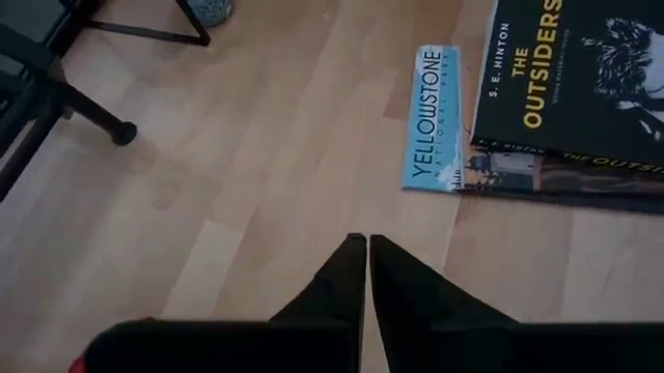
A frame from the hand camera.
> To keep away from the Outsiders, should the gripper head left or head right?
left
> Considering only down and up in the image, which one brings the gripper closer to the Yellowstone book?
up
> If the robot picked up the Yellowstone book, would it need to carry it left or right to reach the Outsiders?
right
